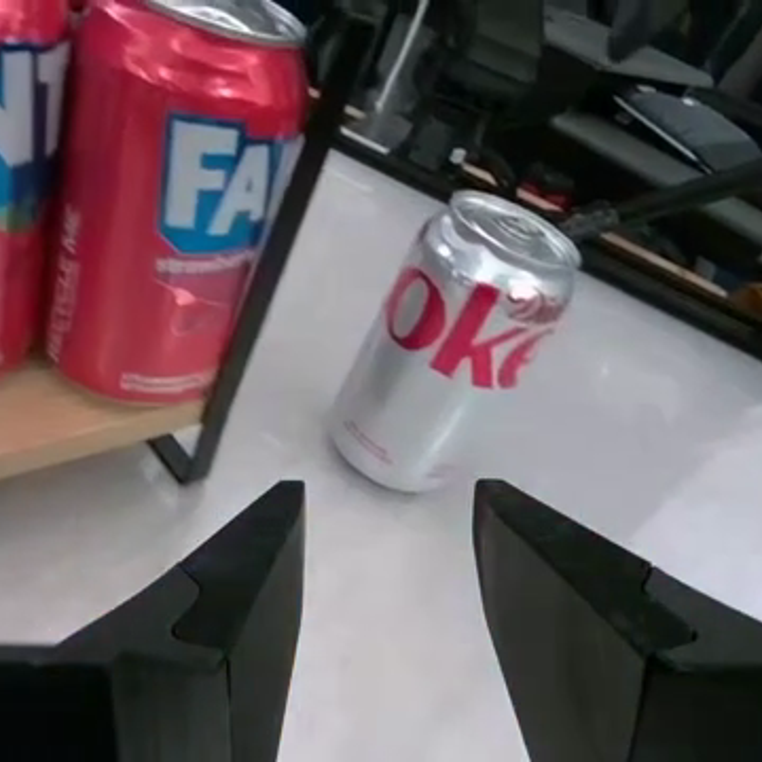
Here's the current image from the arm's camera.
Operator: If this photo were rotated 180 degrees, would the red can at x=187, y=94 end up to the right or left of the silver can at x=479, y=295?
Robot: right
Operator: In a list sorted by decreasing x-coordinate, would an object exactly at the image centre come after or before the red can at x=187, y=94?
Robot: before
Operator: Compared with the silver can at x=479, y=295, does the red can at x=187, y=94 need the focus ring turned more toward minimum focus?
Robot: yes
